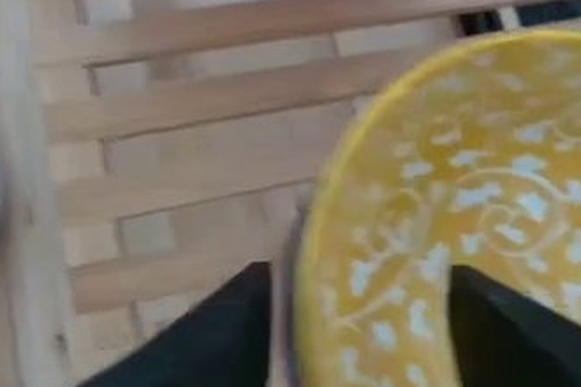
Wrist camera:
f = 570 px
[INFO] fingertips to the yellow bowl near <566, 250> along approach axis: 45 mm
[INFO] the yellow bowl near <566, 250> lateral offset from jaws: Right by 61 mm
